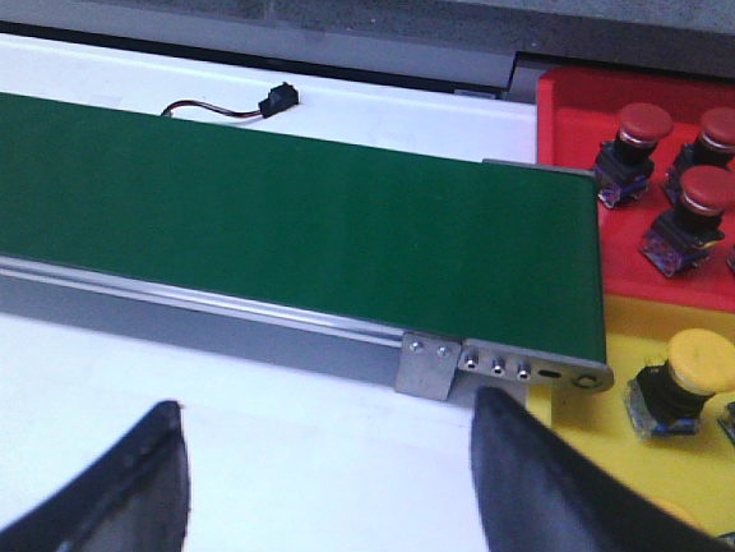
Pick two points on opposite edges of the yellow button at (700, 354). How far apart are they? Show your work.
Actual size ≈ 3.6 cm
Edge pixels: (700, 329), (700, 394)
Size in the image = 394 - 329 = 65 px
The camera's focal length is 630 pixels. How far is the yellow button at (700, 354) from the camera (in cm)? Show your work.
Depth = focal length × actual size / size in the image = 630 × 3.6 / 65 = 34.9 cm
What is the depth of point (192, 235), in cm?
39.7
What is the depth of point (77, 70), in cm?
62.6
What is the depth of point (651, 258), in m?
0.464
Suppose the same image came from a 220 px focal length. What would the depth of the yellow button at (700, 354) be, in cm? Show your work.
Depth = focal length × actual size / size in the image = 220 × 3.6 / 65 = 12.2 cm
